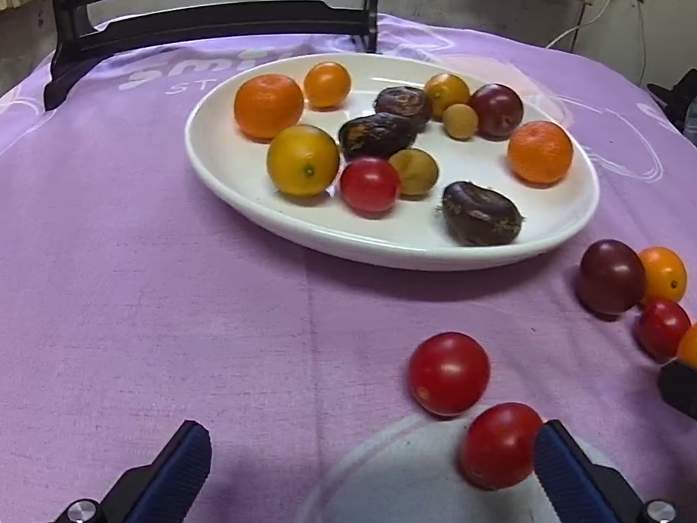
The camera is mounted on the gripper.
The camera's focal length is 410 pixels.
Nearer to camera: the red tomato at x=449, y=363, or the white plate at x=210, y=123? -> the red tomato
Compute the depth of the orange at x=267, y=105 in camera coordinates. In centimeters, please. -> 22.4 cm
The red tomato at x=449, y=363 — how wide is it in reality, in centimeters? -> 3.0 cm
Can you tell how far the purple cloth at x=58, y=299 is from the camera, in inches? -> 6.3 in
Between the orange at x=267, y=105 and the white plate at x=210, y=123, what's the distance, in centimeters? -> 3.7 cm
